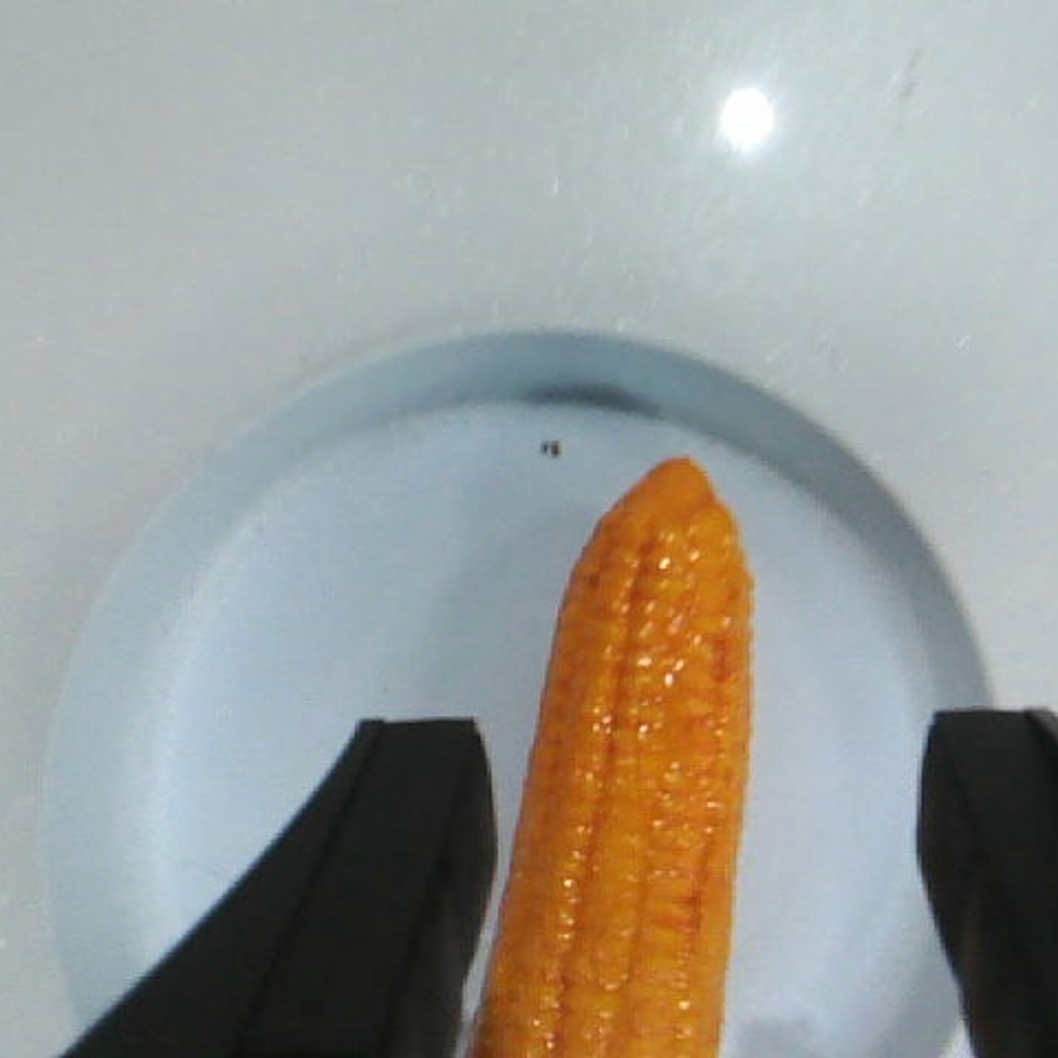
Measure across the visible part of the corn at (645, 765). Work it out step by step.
True size ≈ 3.9 cm
Opposite edges: (531, 752), (746, 778)
Apparent size = √((746 - 531)² + (778 - 752)²) = 217 px
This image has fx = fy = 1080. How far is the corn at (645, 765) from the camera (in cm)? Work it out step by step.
Distance = focal length × true size / apparent size = 1080 × 3.9 / 217 = 19.4 cm
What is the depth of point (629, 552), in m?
0.198
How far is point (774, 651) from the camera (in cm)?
23.3
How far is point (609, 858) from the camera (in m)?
0.185
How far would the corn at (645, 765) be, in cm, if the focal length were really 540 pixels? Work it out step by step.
Distance = focal length × true size / apparent size = 540 × 3.9 / 217 = 9.7 cm
